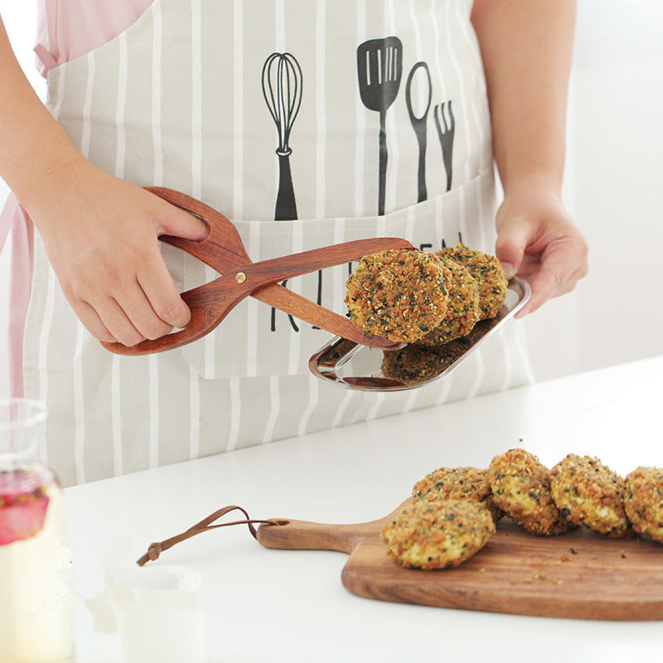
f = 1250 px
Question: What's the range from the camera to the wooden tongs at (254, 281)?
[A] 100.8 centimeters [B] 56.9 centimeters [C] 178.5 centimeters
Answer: A

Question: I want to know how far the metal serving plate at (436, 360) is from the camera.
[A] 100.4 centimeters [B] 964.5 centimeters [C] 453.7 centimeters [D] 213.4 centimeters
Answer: A

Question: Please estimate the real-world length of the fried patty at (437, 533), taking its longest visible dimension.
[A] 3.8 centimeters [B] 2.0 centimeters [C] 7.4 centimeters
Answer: C

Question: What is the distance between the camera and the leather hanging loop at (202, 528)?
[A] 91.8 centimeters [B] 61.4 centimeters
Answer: A

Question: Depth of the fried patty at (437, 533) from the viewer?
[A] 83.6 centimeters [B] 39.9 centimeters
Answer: A

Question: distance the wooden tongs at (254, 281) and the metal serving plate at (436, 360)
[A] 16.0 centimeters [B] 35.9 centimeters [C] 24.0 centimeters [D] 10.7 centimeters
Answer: A

